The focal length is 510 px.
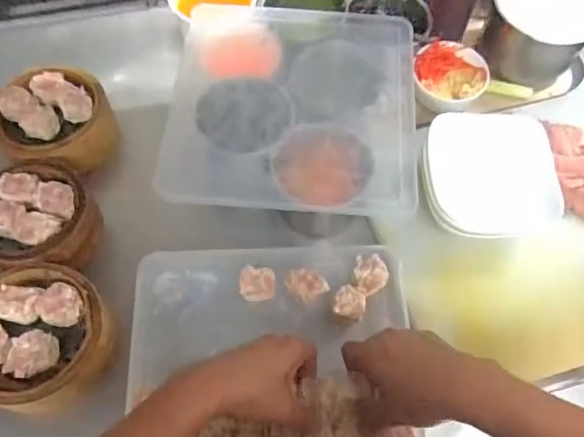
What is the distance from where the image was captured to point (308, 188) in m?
0.578

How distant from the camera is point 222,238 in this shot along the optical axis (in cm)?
77.0

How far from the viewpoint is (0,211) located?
1.858 ft

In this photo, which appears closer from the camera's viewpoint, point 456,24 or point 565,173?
point 565,173

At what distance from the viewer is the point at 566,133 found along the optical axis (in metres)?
0.608

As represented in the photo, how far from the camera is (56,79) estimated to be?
0.654m

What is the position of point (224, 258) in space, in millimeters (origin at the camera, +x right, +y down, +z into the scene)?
(-81, 47, 603)

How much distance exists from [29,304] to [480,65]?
637 millimetres

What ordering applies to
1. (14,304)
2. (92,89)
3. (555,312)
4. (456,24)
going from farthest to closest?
(456,24), (92,89), (555,312), (14,304)

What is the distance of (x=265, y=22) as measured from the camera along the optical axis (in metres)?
0.672

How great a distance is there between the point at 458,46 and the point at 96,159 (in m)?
0.519

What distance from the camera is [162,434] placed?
38.8 cm

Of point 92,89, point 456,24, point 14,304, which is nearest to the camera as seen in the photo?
point 14,304

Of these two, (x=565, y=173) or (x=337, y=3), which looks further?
(x=337, y=3)

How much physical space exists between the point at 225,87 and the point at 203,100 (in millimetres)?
32

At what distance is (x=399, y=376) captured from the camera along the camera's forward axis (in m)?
0.436

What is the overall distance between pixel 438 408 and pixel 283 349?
0.143 meters

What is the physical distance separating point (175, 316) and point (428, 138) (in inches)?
14.05

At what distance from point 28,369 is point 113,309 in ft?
0.612

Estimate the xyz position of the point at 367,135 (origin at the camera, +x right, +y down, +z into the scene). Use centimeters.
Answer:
(9.0, -9.8, 59.9)

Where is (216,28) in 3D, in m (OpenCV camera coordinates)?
(-0.097, -0.246, 0.663)

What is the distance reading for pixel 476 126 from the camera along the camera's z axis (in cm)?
59.5
